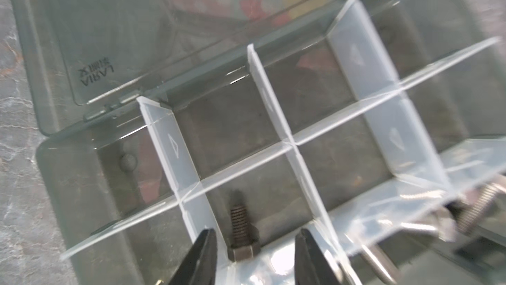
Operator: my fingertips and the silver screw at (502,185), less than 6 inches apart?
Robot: no
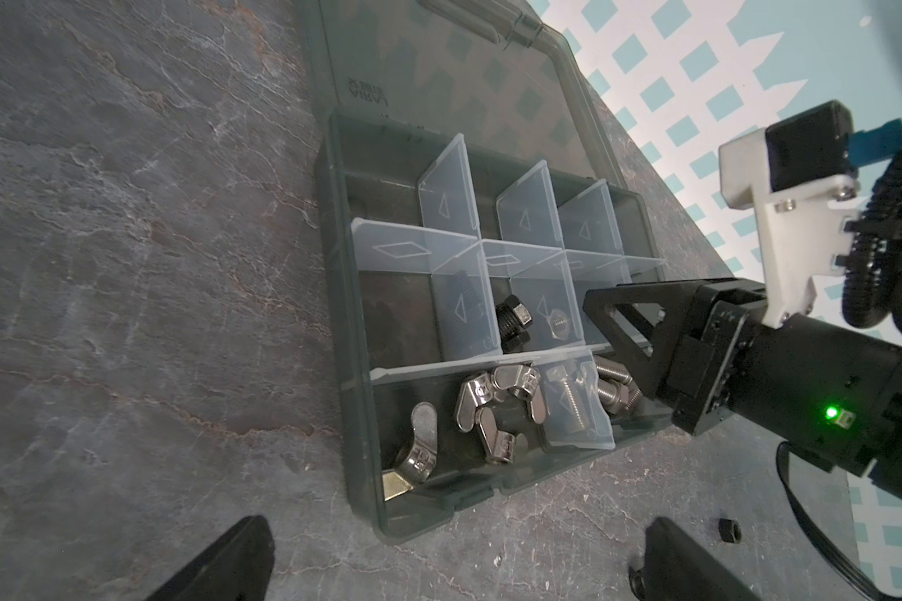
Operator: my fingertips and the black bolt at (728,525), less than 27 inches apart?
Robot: yes
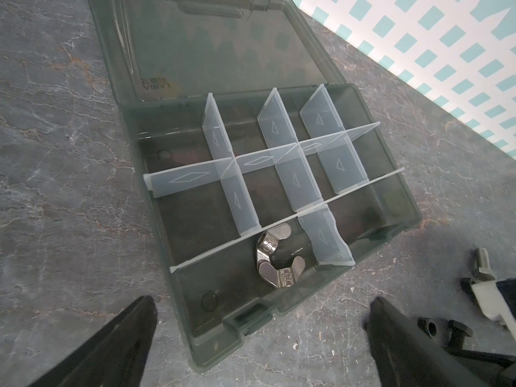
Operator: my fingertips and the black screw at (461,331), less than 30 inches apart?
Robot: yes
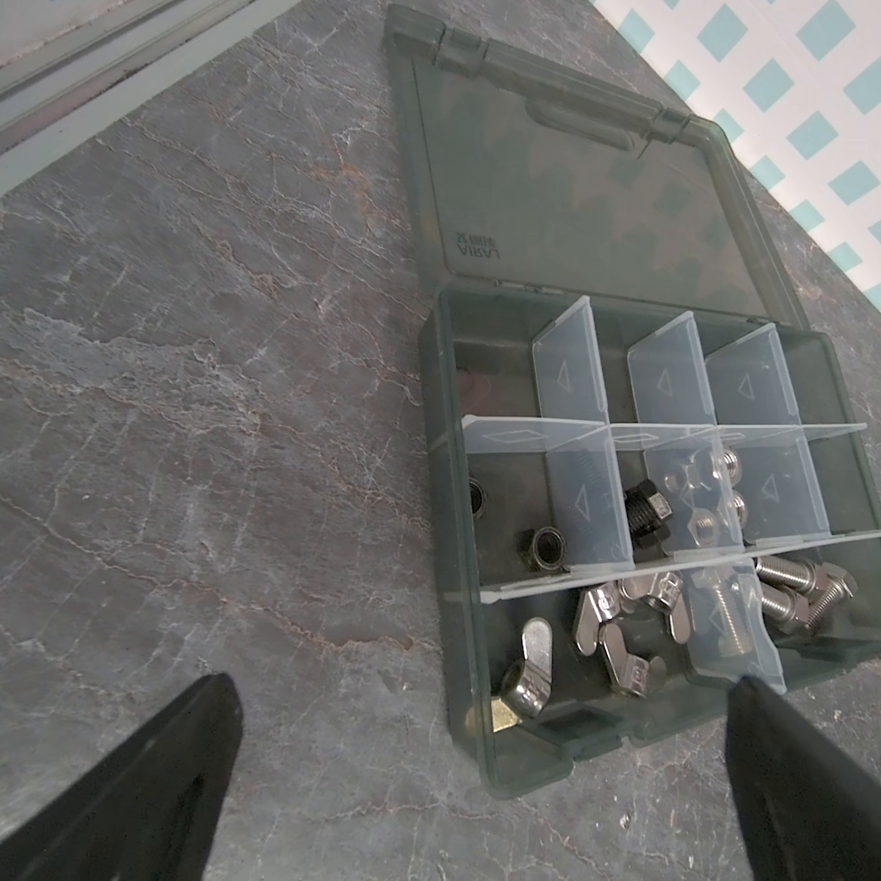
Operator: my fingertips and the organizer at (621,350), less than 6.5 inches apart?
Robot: no
